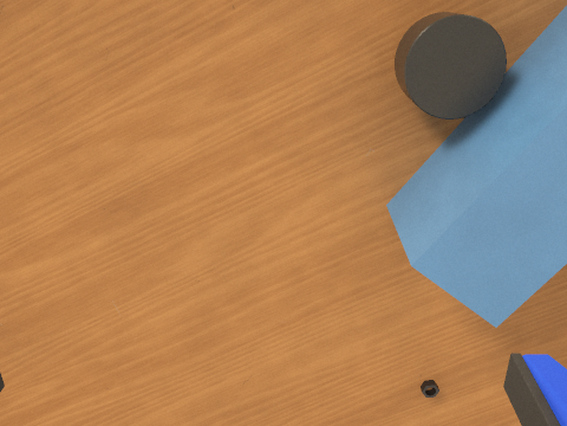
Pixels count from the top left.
**From the wrist camera, does the block near (x=548, y=155) show up left or right of the gripper?**
right

**how much sideways and how much vertical for the gripper to target the nut near (x=430, y=392)
Round it.**
9 centimeters right and 17 centimeters down

**My fingers vs the cylinder near (x=450, y=64): how far apart, left to right? Round it.**
7 centimeters right

**I need the approach-axis distance from the fingertips to the cylinder near (x=450, y=64). Round it.**
15 centimeters

